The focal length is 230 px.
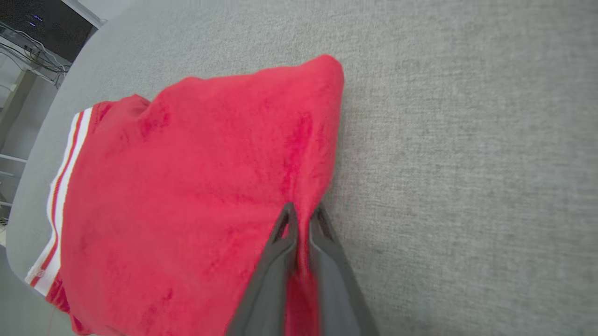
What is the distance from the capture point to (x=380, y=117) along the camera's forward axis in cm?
10.7

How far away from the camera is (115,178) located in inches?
5.30

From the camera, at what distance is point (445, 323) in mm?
77

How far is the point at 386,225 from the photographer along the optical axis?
3.67 inches

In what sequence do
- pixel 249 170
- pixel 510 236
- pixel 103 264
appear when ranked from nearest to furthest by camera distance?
pixel 510 236, pixel 249 170, pixel 103 264

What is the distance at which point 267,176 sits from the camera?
10.2cm

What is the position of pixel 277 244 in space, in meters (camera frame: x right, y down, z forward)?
(-0.006, 0.024, 0.071)

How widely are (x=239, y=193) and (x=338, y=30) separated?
113 millimetres

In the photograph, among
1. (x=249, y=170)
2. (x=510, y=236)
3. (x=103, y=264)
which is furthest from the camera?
(x=103, y=264)

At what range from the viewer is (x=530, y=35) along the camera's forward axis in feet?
0.302

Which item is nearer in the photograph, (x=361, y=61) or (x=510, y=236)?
(x=510, y=236)

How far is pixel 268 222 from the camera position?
0.100 meters

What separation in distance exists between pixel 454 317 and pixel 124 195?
165 millimetres

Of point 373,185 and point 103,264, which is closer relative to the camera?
point 373,185

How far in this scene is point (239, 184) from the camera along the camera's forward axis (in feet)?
0.352

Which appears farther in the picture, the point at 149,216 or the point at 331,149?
the point at 149,216

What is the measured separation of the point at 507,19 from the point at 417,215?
0.326ft

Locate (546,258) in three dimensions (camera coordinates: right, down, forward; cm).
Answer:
(8.1, 3.0, 7.0)

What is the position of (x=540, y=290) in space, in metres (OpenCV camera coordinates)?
(0.077, 0.039, 0.068)

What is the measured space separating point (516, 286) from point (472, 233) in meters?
0.020

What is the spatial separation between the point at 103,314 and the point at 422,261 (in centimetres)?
16.6

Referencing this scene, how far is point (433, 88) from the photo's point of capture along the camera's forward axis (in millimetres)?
102

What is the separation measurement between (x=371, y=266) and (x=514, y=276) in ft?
0.152
